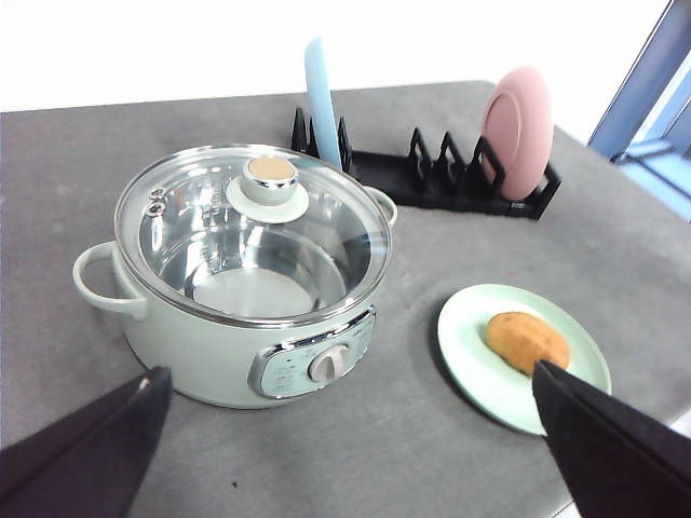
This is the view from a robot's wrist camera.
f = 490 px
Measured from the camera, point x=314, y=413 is 47.3 centimetres away.
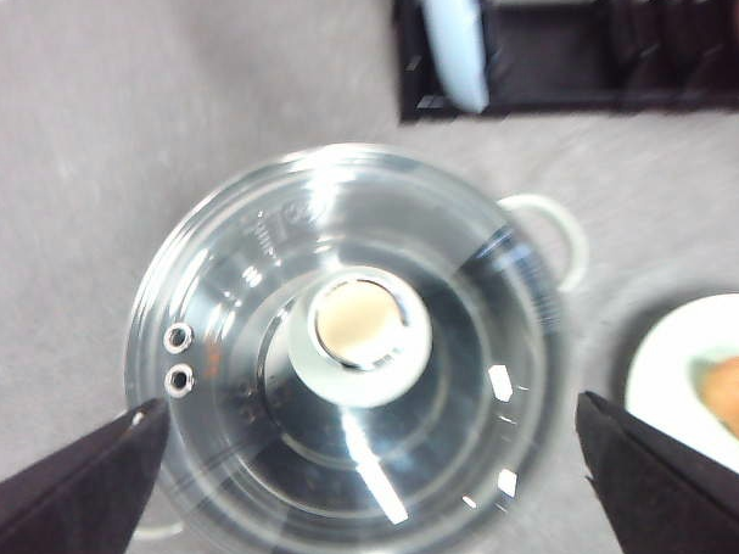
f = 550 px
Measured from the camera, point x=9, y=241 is 46.8 centimetres away.
